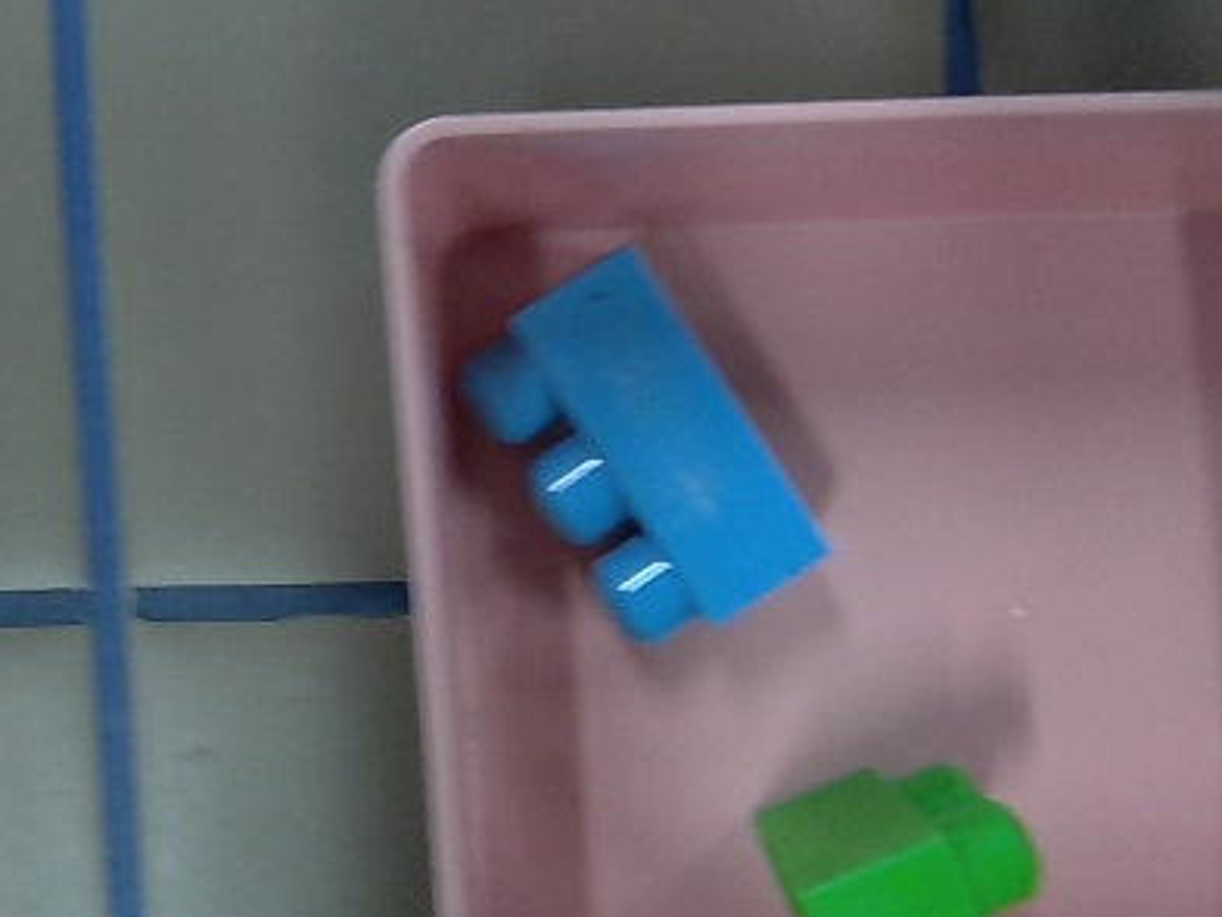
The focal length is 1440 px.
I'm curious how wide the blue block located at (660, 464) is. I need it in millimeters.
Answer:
57
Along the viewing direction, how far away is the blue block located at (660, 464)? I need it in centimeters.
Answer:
37
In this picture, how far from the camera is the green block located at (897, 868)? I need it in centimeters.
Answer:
35
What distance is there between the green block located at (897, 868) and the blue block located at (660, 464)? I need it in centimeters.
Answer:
11
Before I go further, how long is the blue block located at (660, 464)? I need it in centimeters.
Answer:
10
